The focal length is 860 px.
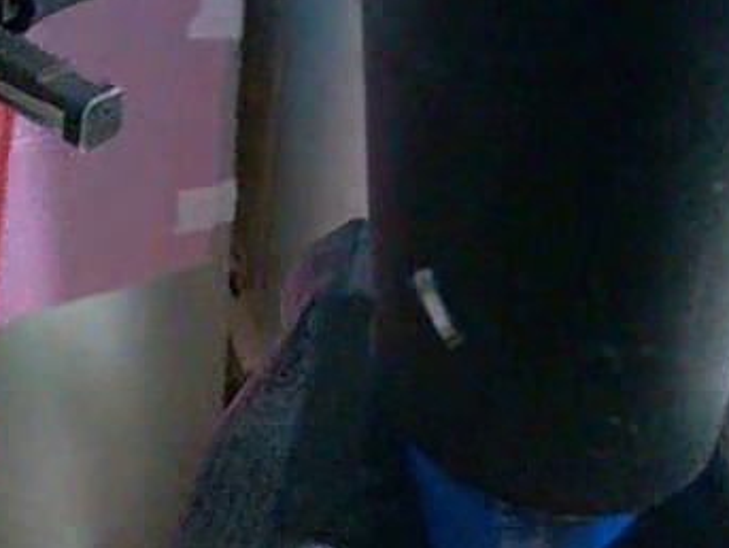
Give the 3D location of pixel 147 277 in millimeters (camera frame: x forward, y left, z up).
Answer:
(593, 146, -1)

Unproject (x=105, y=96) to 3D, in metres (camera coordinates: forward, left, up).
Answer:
(0.183, 0.055, 0.038)

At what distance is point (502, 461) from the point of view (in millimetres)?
59

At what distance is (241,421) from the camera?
0.216 ft

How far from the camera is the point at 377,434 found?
6.4cm

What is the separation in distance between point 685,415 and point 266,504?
0.029m

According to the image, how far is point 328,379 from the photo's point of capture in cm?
6.6

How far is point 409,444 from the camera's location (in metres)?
0.064

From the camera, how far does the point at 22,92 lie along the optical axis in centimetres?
17.7

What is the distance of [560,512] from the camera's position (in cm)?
5.9

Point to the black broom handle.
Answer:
(587, 94)

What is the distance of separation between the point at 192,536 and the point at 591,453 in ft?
0.090

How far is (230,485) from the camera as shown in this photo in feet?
0.202
